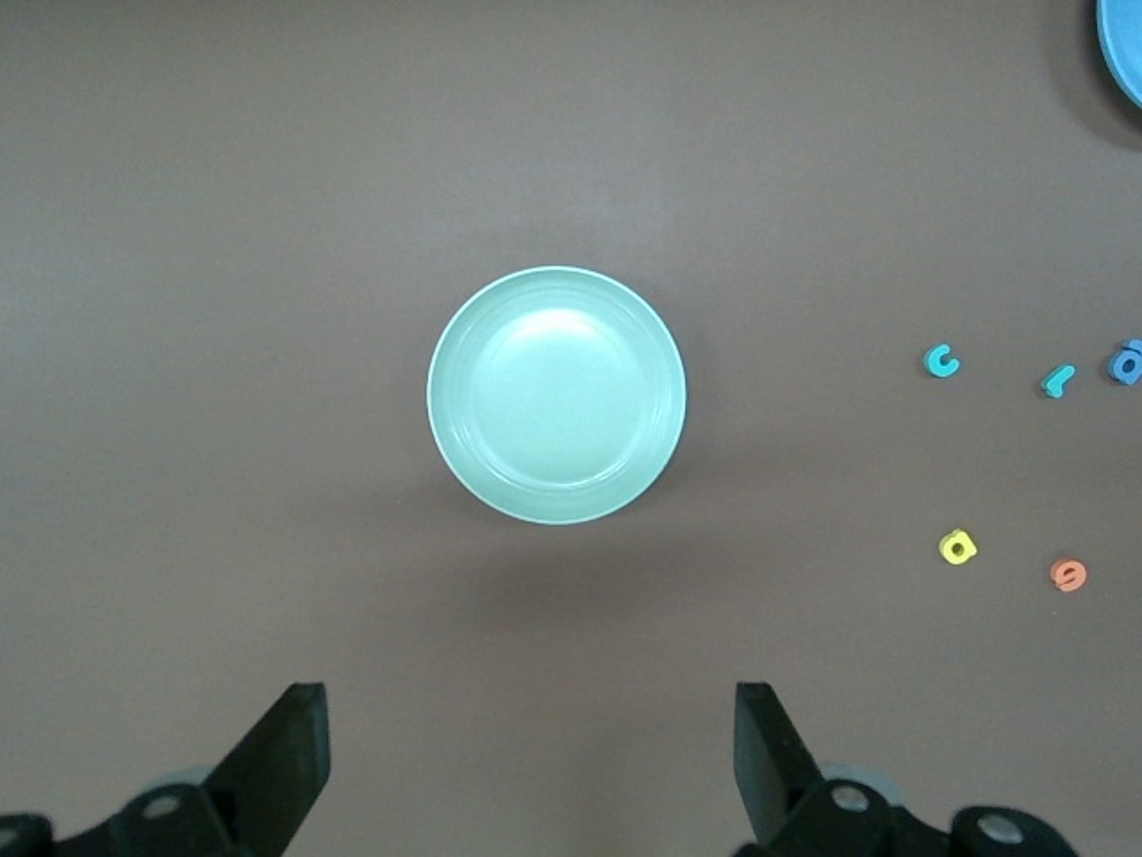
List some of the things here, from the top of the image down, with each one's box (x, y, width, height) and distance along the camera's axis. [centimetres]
blue plate: [426, 266, 259, 259], 54.8 cm
yellow letter: [939, 528, 39, 36], 57.1 cm

